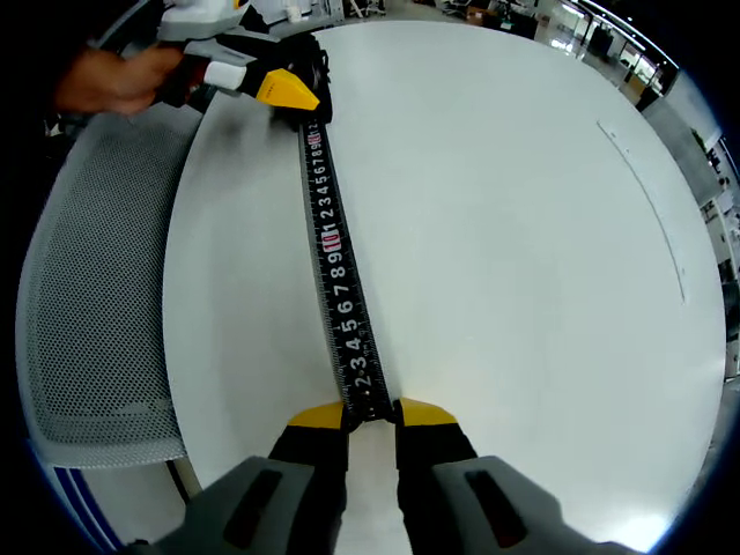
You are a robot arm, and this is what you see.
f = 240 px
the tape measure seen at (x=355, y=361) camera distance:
119 mm
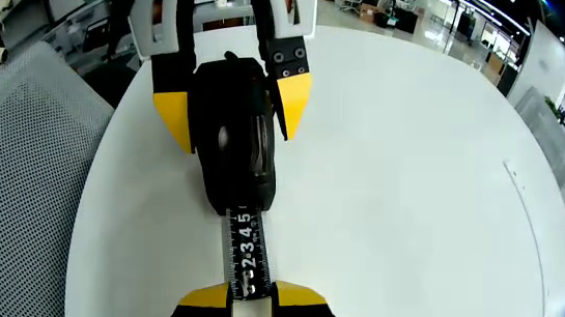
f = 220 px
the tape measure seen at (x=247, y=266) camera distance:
120 mm
